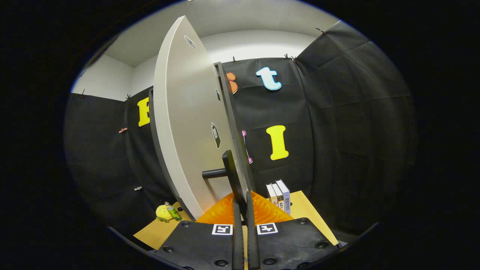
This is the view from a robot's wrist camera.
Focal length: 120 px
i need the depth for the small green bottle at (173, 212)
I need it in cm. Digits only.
54.4
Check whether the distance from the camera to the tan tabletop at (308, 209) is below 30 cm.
no
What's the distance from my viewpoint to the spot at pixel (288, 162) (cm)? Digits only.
87.8
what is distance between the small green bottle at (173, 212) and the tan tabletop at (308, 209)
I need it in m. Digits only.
0.807
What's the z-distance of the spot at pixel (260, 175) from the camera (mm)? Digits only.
875
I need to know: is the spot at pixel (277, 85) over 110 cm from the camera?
no
